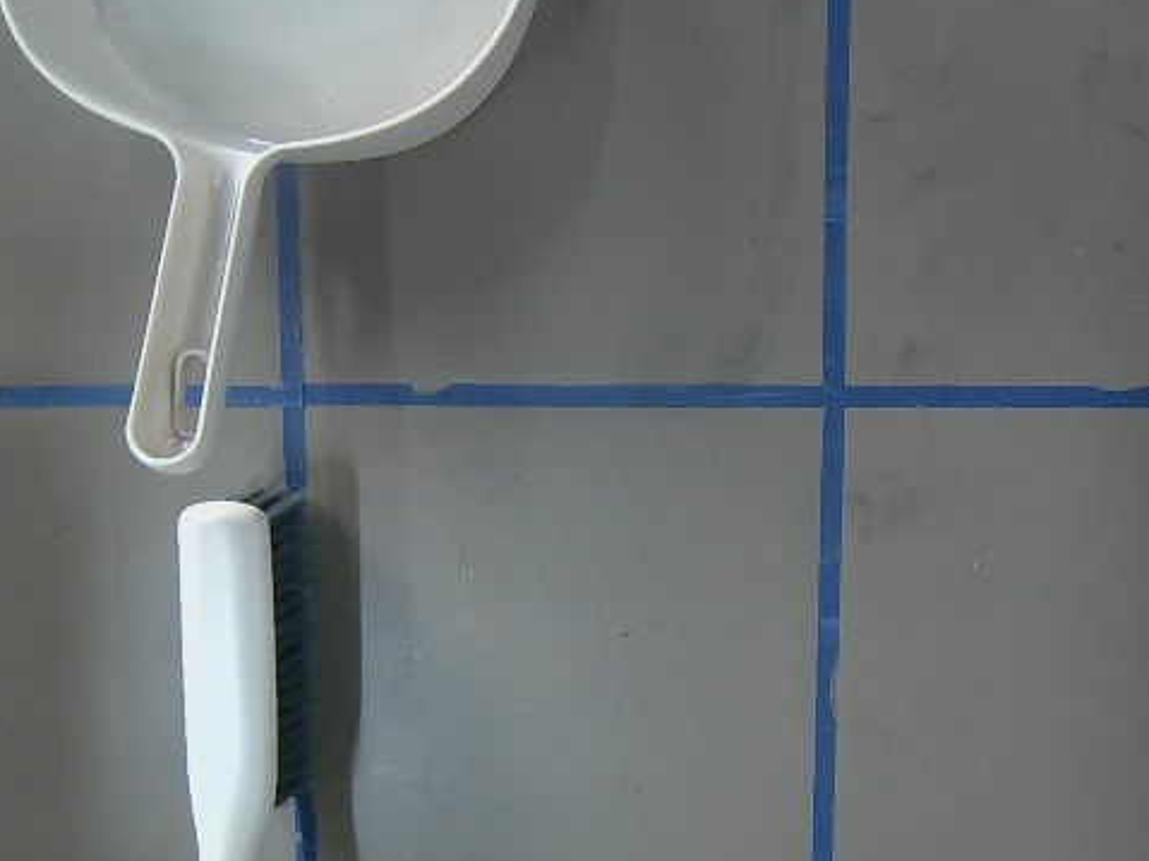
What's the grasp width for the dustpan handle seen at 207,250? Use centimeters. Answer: Something like 4 cm.
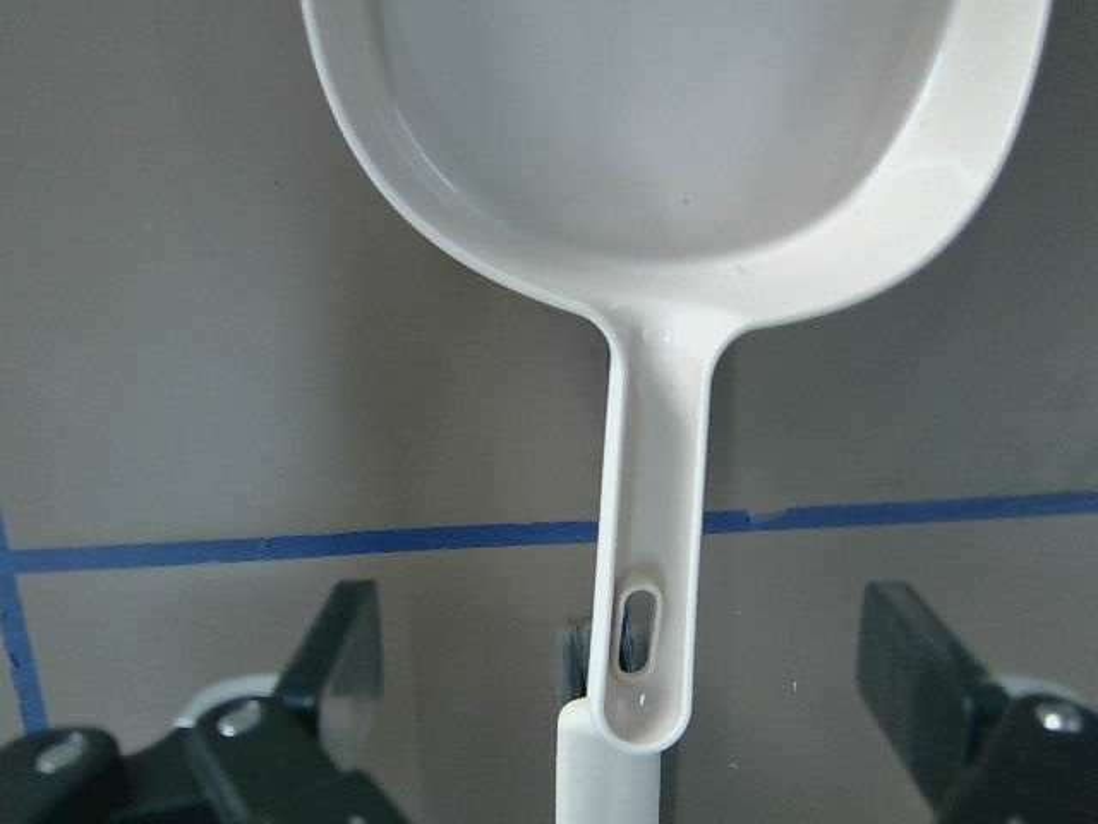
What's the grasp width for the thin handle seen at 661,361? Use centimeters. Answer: Something like 3 cm.
